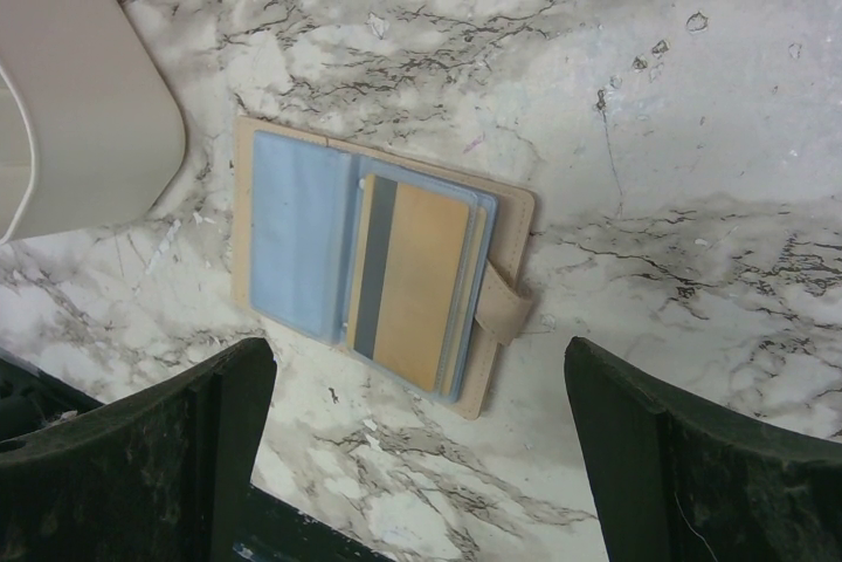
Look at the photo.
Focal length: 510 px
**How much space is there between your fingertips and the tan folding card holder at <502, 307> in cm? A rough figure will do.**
6

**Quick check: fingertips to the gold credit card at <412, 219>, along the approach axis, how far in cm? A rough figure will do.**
7

